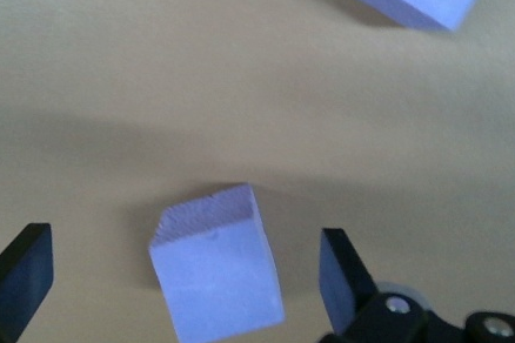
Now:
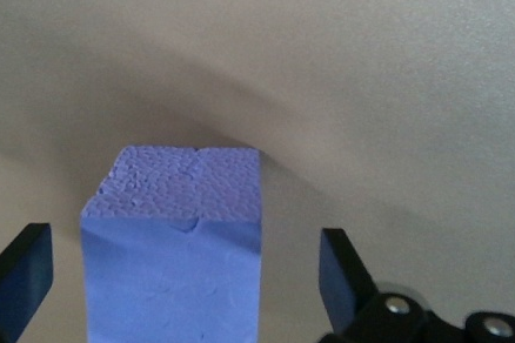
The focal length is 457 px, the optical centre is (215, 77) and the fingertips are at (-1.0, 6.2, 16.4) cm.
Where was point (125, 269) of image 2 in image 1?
[183, 275]
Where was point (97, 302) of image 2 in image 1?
[173, 304]
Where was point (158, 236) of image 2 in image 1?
[197, 247]
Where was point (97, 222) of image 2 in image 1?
[159, 249]
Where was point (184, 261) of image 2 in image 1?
[218, 259]
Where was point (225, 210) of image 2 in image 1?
[233, 220]
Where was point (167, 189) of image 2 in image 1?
[196, 221]
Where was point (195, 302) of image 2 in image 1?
[233, 283]
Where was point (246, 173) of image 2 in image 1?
[243, 197]
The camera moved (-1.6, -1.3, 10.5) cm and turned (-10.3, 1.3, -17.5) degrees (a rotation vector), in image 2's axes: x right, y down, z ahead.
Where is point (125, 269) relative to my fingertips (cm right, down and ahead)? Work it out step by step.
Match in image 1: (183, 275)
Lens distortion: small
With the camera's turn undone = (183, 275) rotated by (10.3, -1.3, 17.5) degrees = (132, 166)
Shift in y = 166 - 269 = -103 px
Pixels from centre = 166 - 77 = 89 px
Depth = (focal length * move down - pixels from centre * move ahead) / shift = (457 * (-1.3) - 89 * 10.5) / (-103) = (-594.1 - 934.5) / (-103) = -1528.6 / (-103) = 14.8 cm
Right of the camera = (x - centre x) * depth / focal length = (125 - 215) * 14.8 / 457 = -2.9 cm
Down from the camera = (y - centre y) * depth / focal length = (269 - 77) * 14.8 / 457 = 6.2 cm
Offset = (right, down, depth) - fingertips = (-2.9, 6.2, 14.8) - (-1.0, 6.2, 16.4) = (-1.9, 0.0, -1.6) cm
Would closing now pinch that exact spot? yes
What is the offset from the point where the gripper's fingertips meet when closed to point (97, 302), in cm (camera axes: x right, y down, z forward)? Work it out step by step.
Match in image 1: (173, 304)
Lens distortion: small
With the camera's turn undone = (173, 304) rotated by (10.3, -1.3, 17.5) degrees = (115, 188)
Shift in y = 188 - 302 = -114 px
Pixels from centre = 188 - 77 = 111 px
Depth = (focal length * move down - pixels from centre * move ahead) / shift = (457 * (-1.3) - 111 * 10.5) / (-114) = (-594.1 - 1165.5) / (-114) = -1759.6 / (-114) = 15.4 cm
Right of the camera = (x - centre x) * depth / focal length = (97 - 215) * 15.4 / 457 = -4.0 cm
Down from the camera = (y - centre y) * depth / focal length = (302 - 77) * 15.4 / 457 = 7.6 cm
Offset = (right, down, depth) - fingertips = (-4.0, 7.6, 15.4) - (-1.0, 6.2, 16.4) = (-3.0, 1.4, -1.0) cm
Would closing now pinch that exact spot? maybe
